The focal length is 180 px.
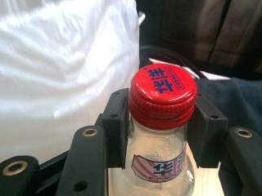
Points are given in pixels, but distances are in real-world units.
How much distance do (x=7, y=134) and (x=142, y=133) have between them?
0.084 m

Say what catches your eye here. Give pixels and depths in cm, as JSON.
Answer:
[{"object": "red cap", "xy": [163, 94], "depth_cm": 7.7}]

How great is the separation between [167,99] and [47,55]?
0.265 feet

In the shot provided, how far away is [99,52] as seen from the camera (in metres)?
0.146

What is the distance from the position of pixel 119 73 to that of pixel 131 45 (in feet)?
0.107

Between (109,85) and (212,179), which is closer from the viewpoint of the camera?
(109,85)

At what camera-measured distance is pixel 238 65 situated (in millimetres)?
1150

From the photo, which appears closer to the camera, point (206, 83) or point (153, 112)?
point (153, 112)

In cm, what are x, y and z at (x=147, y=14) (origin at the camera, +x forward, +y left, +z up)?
(114.1, -11.0, 54.5)

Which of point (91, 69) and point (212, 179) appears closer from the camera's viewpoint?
point (91, 69)

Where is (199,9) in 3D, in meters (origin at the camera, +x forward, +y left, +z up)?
(1.013, -0.401, 0.521)

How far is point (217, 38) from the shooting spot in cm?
108.1

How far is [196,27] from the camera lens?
1.083 meters

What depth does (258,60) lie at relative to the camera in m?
1.077

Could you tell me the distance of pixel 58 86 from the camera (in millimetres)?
120

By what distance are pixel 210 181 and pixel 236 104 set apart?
128 mm

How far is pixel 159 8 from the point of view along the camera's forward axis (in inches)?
42.98

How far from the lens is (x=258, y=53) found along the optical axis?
1.051 meters
